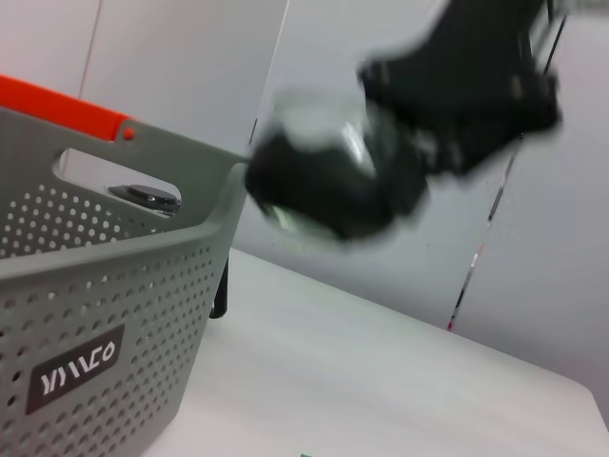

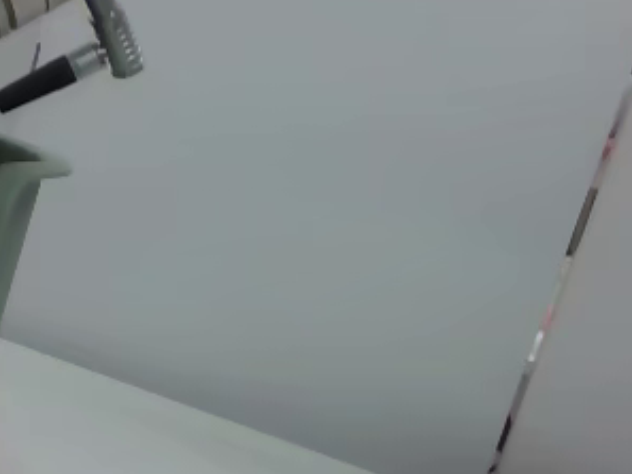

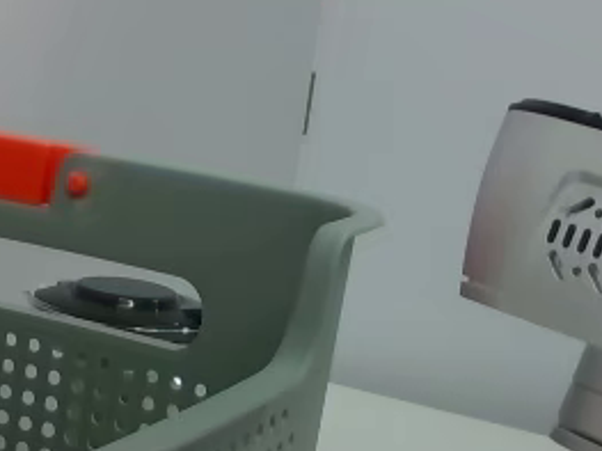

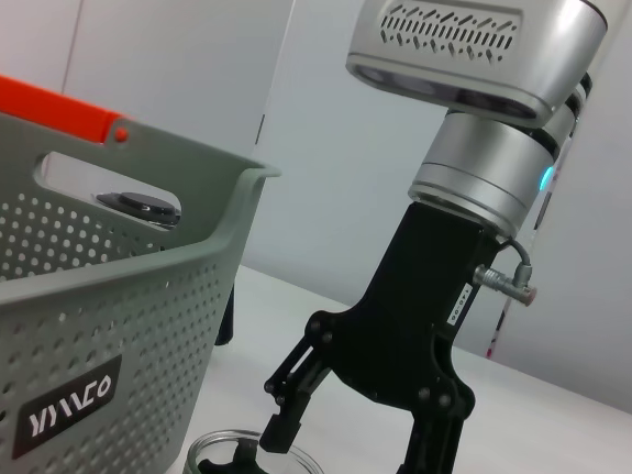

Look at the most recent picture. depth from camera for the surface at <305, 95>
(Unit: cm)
92.8 cm
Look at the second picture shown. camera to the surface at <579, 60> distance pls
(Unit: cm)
88.1 cm
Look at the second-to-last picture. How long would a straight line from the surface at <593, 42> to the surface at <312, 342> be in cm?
60.7 cm
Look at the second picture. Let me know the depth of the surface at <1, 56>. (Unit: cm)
88.1 cm
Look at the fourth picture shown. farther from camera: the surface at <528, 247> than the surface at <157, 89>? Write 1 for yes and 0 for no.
1
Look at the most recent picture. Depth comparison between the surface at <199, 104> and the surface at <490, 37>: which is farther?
The surface at <199, 104>
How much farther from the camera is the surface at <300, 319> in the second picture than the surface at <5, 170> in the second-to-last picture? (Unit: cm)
40.8 cm
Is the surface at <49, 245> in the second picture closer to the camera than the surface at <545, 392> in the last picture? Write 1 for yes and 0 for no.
0
